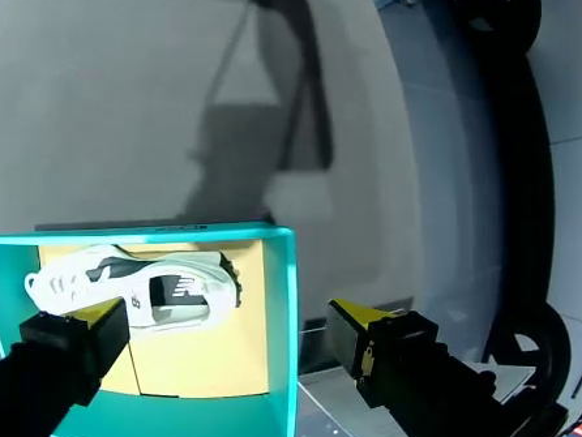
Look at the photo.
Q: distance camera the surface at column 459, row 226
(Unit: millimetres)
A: 1494 mm
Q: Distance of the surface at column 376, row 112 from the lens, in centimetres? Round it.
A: 44 cm
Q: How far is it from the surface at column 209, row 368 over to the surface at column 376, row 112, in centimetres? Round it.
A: 50 cm
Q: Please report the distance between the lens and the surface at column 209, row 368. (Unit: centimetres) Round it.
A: 37 cm
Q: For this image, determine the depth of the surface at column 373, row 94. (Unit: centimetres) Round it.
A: 44 cm
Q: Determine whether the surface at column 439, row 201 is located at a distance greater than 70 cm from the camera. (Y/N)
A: Y
